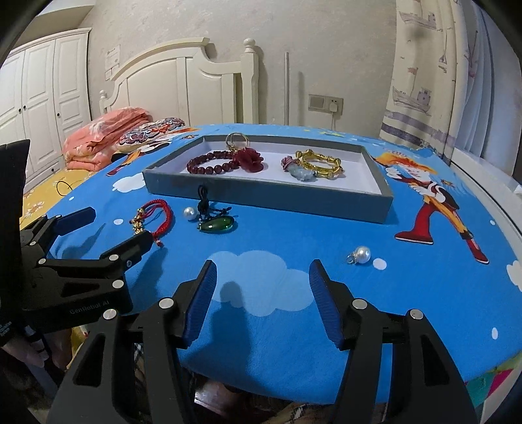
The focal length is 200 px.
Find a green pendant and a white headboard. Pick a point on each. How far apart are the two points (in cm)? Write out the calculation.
Green pendant: at (220, 224), depth ≈ 17.7 cm
White headboard: at (173, 78), depth ≈ 95.1 cm
Difference in the image plane ≈ 100.8 cm
Depth difference = 95.1 − 17.7 = 77.4 cm
Total distance = √(difference in the image plane² + depth difference²) = √(100.8² + 77.4²) = 127.1 cm
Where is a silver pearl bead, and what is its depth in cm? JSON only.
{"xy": [189, 212], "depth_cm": 18.7}
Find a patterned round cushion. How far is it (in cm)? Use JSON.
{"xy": [142, 134], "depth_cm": 74.7}
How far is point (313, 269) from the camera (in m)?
0.111
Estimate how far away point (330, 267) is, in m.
0.141
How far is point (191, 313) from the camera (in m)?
0.069
